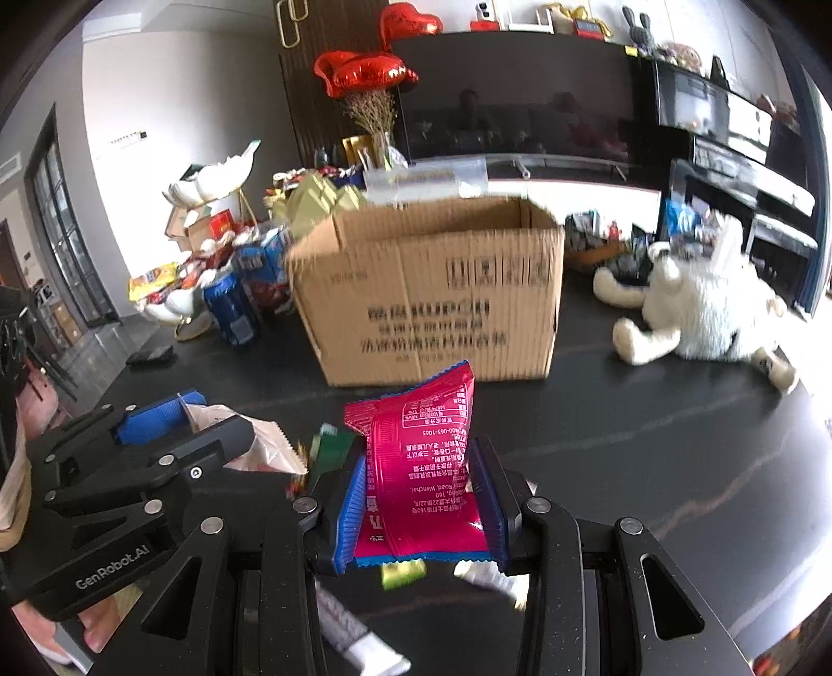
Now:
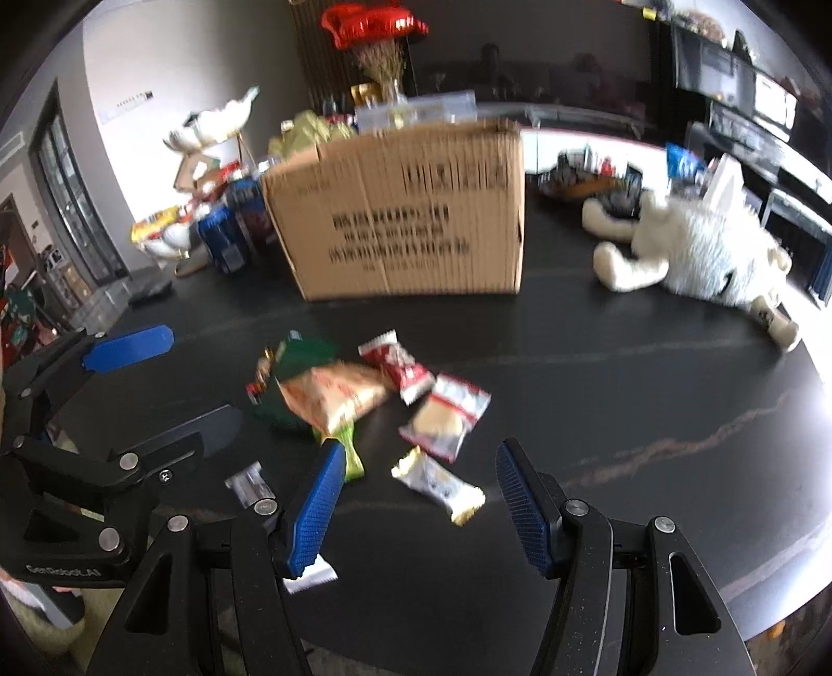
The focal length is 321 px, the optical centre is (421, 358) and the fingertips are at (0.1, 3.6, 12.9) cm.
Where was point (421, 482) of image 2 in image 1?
[485, 578]
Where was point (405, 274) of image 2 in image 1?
[440, 365]
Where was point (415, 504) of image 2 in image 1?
[477, 596]
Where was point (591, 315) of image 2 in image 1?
[613, 392]
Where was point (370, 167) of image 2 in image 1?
[412, 260]
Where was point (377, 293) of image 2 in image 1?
[409, 381]
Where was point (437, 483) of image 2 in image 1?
[499, 577]
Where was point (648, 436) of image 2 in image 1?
[675, 500]
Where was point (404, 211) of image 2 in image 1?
[444, 305]
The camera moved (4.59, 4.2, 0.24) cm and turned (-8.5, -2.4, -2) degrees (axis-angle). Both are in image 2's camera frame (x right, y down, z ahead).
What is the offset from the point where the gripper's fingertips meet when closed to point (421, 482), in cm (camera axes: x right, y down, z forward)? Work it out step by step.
Same point in image 1: (485, 578)
Lens distortion: too large to triangulate
Estimated depth ≈ 19.4 cm
Right of the camera ≈ 0.0 cm
Down from the camera ≈ 7.9 cm
Offset = (right, down, depth) - fingertips = (0.0, 7.9, 19.4) - (0.1, 3.6, 12.9) = (-0.1, 4.3, 6.5) cm
Would the fingertips close on that exact spot? no
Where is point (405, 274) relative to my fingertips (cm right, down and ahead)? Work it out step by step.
Same point in image 1: (440, 365)
Lens distortion: small
Without the rotation = (440, 365) rotated by (8.5, 2.4, 2) degrees = (454, 318)
Shift in x = 454 - 405 = 49 px
Pixels from centre = 454 - 421 = 33 px
Depth = (focal length · move right - pixels from centre · move ahead) / shift = (321 · 4.59 - 33 · 0.24) / 49 = (1473.39 - 7.92) / 49 = 1465.47 / 49 = 29.9 cm
Right of the camera = (x - centre x) · depth / focal length = (405 - 421) · 29.9 / 321 = -1.5 cm
Down from the camera = (y - centre y) · depth / focal length = (274 - 358) · 29.9 / 321 = -7.8 cm
Offset = (right, down, depth) - fingertips = (-1.5, -7.8, 29.9) - (0.1, 3.6, 12.9) = (-1.6, -11.4, 17.0) cm
Would the fingertips close on that exact spot? no
